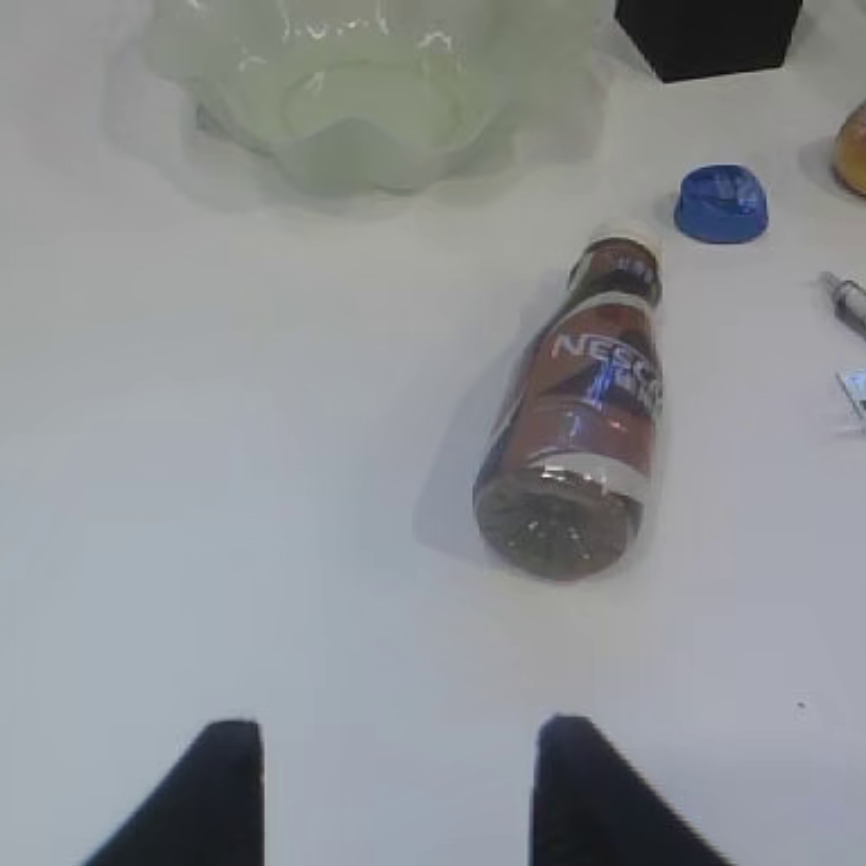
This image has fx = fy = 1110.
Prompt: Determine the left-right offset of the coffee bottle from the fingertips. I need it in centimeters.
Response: 6.3 cm right.

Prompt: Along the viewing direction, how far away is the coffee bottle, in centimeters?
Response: 37.5 cm, roughly.

